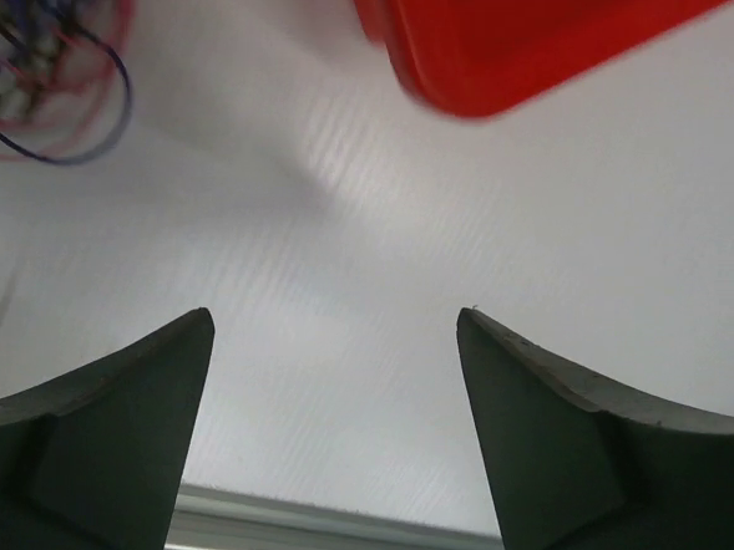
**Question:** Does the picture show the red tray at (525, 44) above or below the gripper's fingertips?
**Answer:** Above

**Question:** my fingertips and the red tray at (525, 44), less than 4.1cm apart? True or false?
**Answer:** False

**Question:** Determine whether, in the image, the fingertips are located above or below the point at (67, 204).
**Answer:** Below

